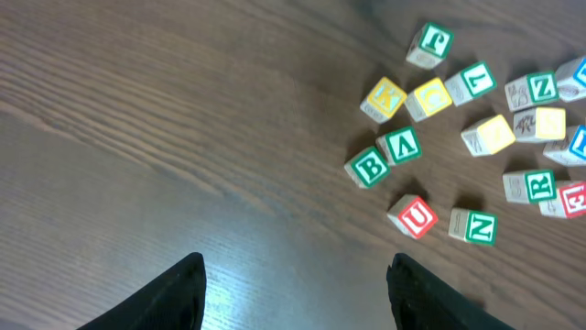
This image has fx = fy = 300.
Is your hand currently to the right of the cube near [430, 47]?
a. No
b. Yes
Answer:
a. No
Would the fingers be to the left of the block near [383, 101] in this picture?
a. No
b. Yes
Answer:
b. Yes
Judging by the image, which way, down or up, should the cube near [430, 47] go to reach the block near [383, 101]?
a. down
b. up
Answer:
a. down
Is 10 centimeters of forward travel too little to carry the fingertips to the point where they line up with the block near [383, 101]?
a. Yes
b. No
Answer:
a. Yes
